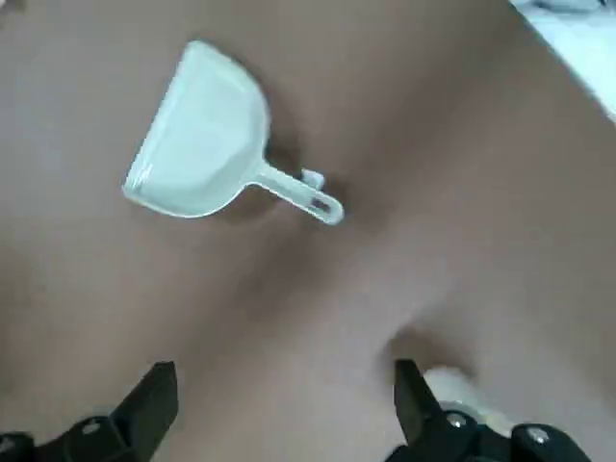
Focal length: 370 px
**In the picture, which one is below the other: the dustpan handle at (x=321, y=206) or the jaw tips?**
the jaw tips

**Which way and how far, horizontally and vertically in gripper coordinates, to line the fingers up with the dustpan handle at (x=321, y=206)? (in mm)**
23 right, 50 up

